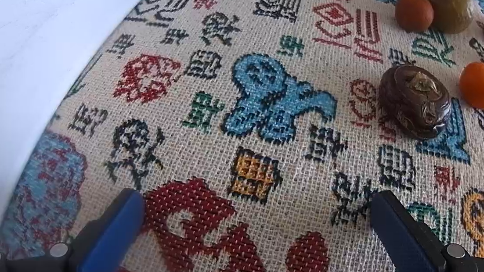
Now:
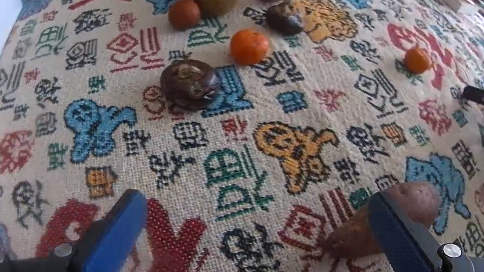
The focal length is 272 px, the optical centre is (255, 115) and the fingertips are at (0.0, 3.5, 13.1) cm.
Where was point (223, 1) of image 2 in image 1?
[461, 18]
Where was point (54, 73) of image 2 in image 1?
[236, 11]
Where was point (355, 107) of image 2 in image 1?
out of view
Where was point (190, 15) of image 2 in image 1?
[424, 17]
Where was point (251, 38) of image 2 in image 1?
out of view
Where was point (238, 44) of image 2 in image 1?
[475, 78]
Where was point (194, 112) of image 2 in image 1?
[409, 138]
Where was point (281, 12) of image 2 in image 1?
out of view
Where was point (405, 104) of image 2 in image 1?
out of view
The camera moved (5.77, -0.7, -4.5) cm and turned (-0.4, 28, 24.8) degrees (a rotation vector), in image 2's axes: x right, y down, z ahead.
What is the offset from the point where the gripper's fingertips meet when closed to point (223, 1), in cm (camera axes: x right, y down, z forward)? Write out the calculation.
Same point in image 1: (461, 18)
Lens distortion: too large to triangulate
Depth ~ 25.2 cm
Right of the camera ~ -3.2 cm
Down from the camera ~ -11.3 cm
From the fingertips = (right, down, depth) - fingertips = (-3.2, -11.3, 25.2) - (0.0, 3.5, 13.1) = (-3.2, -14.8, 12.1) cm
Would the fingertips close on that exact spot? no
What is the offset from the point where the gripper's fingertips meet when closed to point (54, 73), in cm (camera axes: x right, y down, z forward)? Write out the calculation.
Same point in image 1: (236, 11)
Lens distortion: too large to triangulate
Depth ~ 20.1 cm
Right of the camera ~ -18.8 cm
Down from the camera ~ -3.9 cm
From the fingertips = (right, down, depth) - fingertips = (-18.8, -3.9, 20.1) - (0.0, 3.5, 13.1) = (-18.8, -7.4, 7.0) cm
Would the fingertips close on that exact spot? no
